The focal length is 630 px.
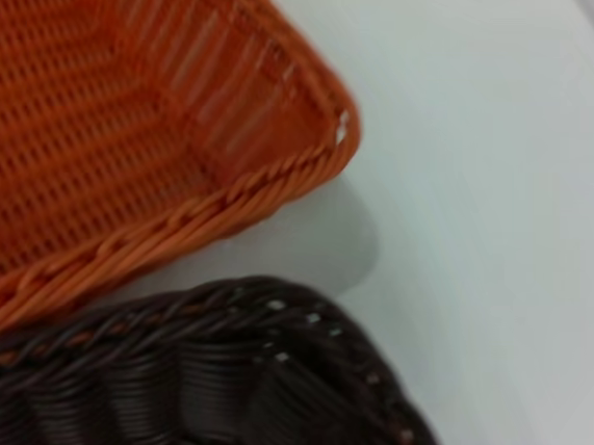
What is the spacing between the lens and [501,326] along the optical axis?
1.138 ft

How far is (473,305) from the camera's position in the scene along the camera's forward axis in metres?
0.350

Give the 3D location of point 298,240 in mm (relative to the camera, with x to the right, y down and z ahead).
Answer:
(1, 10, 349)

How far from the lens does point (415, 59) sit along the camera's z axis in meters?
0.435

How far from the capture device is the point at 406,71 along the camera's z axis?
0.428 m

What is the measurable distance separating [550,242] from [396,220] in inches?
3.79

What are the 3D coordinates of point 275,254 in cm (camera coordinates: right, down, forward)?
(-1.2, 1.7, 34.1)

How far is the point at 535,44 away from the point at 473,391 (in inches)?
10.59

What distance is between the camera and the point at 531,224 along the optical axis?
38.5 centimetres

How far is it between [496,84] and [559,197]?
9.2 centimetres

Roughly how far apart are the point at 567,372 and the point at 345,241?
0.139 metres

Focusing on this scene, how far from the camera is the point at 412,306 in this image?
0.344 metres

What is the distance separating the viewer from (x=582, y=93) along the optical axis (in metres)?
0.444

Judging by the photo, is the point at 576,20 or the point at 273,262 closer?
the point at 273,262

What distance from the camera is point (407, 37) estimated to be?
1.455 ft

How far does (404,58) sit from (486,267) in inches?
6.26

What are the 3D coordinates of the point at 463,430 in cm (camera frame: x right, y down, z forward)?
(8.3, 10.4, 31.5)

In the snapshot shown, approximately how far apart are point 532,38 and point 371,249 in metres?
0.224

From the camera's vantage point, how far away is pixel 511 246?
1.226 feet

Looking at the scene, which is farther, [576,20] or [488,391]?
[576,20]
